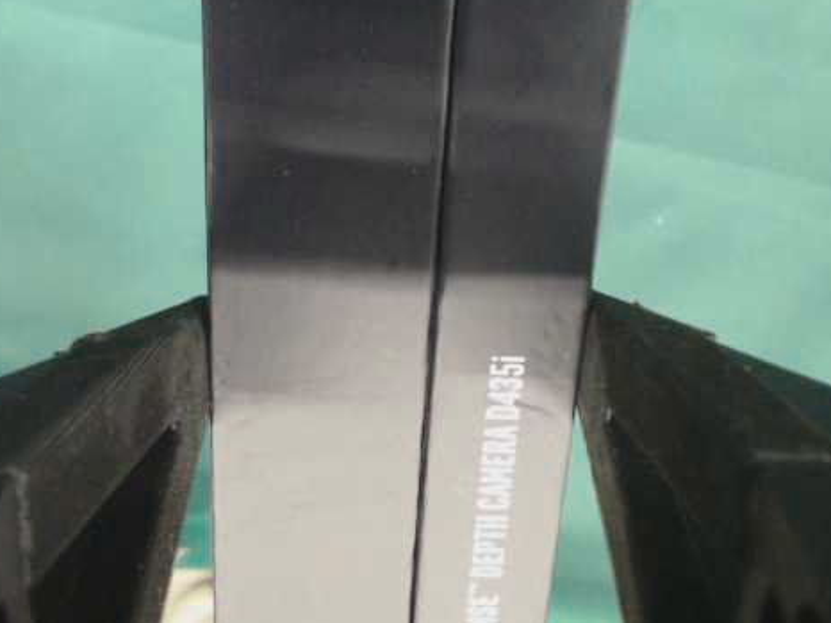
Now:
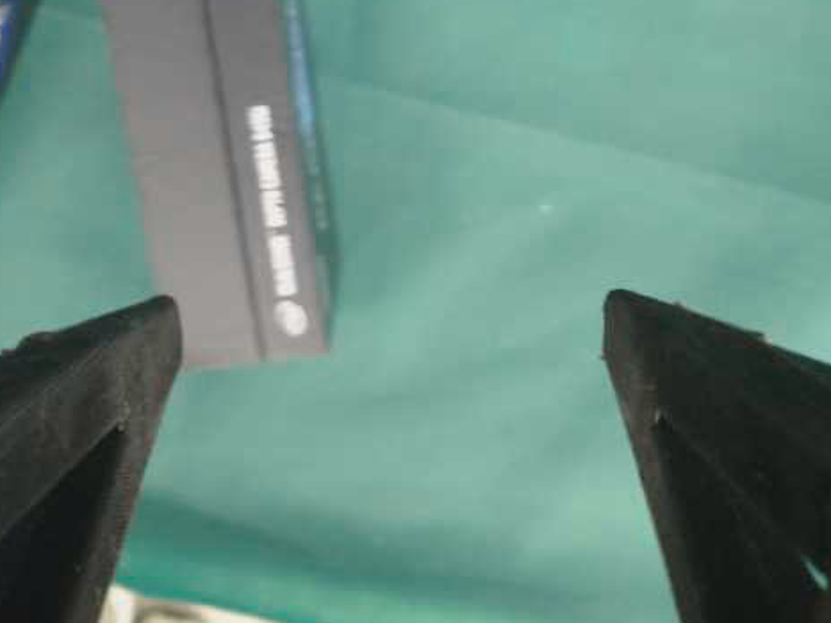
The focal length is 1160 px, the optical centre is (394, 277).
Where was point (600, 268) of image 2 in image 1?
[714, 279]
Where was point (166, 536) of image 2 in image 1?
hidden
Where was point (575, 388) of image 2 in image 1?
hidden
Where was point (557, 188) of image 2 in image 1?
[671, 201]
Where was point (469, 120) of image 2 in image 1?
hidden
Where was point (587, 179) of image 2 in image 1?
[701, 192]
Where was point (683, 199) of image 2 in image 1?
[796, 211]
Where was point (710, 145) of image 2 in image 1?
[822, 158]
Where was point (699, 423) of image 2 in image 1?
on the gripper
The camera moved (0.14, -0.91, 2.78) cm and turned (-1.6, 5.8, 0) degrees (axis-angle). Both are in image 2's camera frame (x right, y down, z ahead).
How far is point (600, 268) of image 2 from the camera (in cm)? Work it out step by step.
Match in image 1: (714, 279)
Lens distortion: small
Without the rotation = (714, 279) rotated by (1.6, -5.8, 0) degrees = (591, 247)
Parallax in y = 247 - 268 = -21 px
Pixels from centre = 247 - 277 = -30 px
Depth = (focal length * move down - pixels from centre * move ahead) / parallax = (1160 * (-0.91) - (-30) * 2.78) / (-21) = (-1055.6 - (-83.4)) / (-21) = -972.2 / (-21) = 46.3 cm
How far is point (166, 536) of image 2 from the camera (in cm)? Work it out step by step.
Match in image 1: hidden, so can't triangulate
Depth ≈ 50.2 cm
